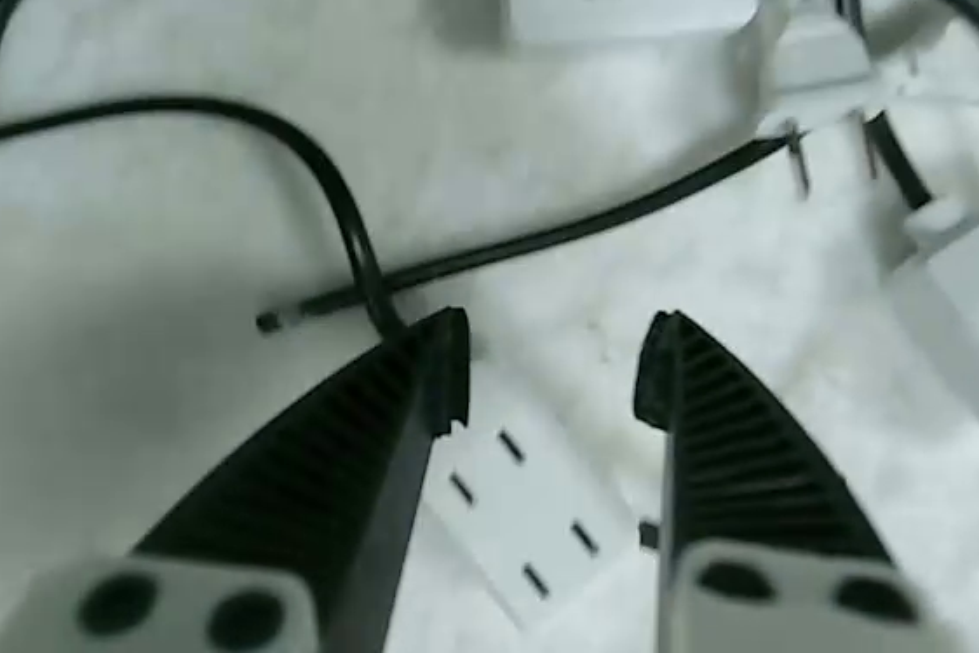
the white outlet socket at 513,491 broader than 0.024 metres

yes

